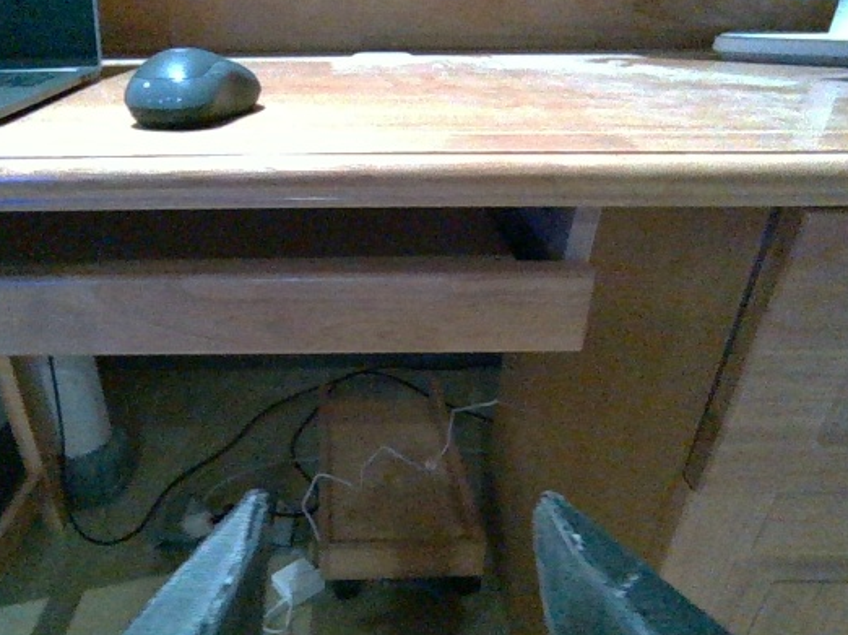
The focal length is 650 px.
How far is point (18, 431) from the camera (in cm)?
116.2
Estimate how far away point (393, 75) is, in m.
0.566
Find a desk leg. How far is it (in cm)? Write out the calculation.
Position in the image: (36, 432)
Edge pixels: (18, 446), (57, 435)
Size in the image = sqrt((57 - 18)^2 + (446 - 435)^2) = 41 px
Actual size: about 7.2 cm
Distance from the camera = focal length * actual size / size in the image = 650 * 7.2 / 41 = 114.1 cm
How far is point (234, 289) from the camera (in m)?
0.342
